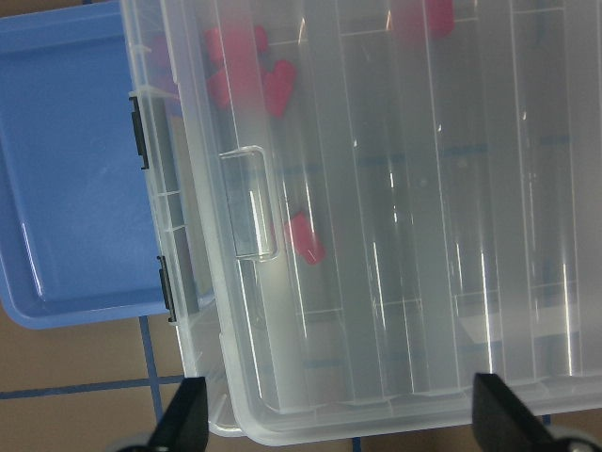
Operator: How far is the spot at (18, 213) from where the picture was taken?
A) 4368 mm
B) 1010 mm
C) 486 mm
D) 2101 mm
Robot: C
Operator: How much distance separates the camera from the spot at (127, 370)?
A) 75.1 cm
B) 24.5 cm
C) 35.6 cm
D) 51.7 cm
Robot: D
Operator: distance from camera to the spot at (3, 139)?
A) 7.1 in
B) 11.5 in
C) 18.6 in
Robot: C
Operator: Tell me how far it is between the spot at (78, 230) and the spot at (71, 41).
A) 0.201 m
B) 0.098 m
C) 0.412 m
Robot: A
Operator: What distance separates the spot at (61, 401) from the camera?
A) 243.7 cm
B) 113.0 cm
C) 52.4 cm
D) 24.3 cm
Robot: C
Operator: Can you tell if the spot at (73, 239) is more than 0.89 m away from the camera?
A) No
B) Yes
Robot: A
